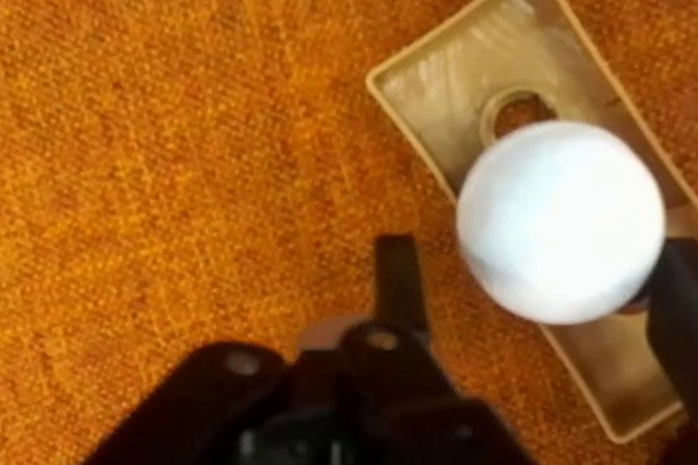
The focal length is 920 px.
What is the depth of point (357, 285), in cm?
19.7
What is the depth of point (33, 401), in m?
0.21
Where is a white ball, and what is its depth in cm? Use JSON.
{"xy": [562, 213], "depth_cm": 15.7}
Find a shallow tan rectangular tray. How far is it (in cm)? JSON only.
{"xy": [507, 52], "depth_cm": 18.8}
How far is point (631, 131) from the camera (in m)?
0.19
